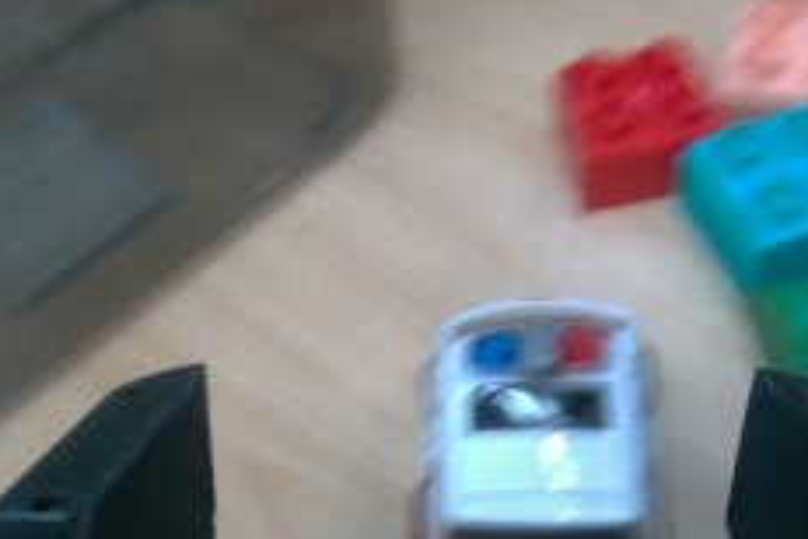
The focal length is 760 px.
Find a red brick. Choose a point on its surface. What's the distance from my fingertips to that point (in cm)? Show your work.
Where the fingertips would meet: at (457, 424), depth ≈ 11.2 cm
Red brick: at (638, 120), depth ≈ 16.7 cm
Forward = object depth - fingertip depth = 16.7 - 11.2 = 5.5 cm
Right of the fingertips ≈ 4.4 cm
Down from the fingertips ≈ -6.4 cm
Distance = √(forward² + right² + down²) = √(5.5² + 4.4² + (-6.4)²) = 9.5 cm
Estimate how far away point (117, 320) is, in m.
0.187
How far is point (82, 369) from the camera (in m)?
0.181
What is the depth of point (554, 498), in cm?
11.1
